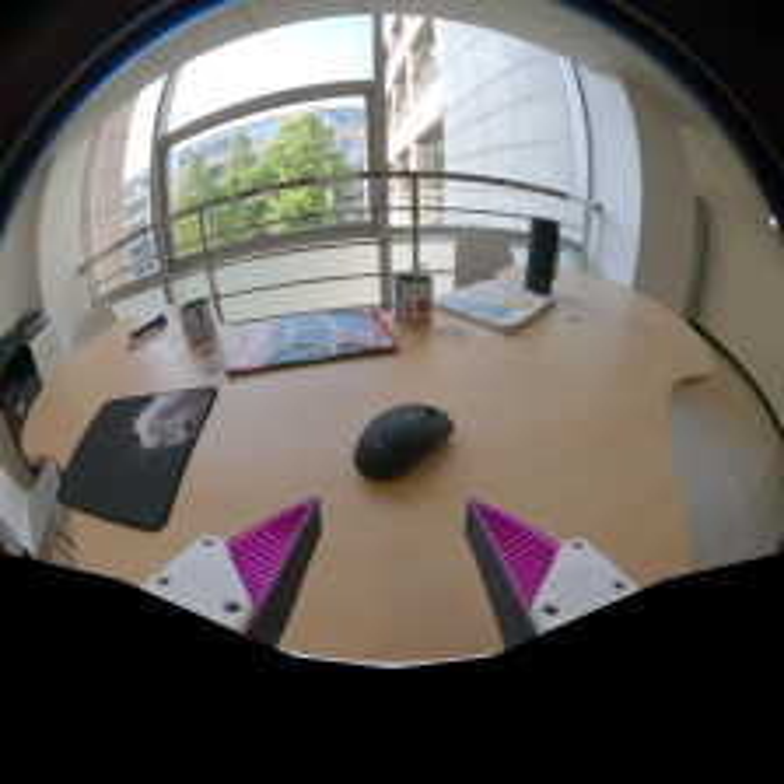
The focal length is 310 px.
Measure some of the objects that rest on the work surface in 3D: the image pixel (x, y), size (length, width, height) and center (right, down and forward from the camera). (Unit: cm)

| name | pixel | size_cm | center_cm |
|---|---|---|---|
| black computer mouse | [400, 439] | [9.5, 5.1, 3.9] | [1.0, 5.0, 29.1] |

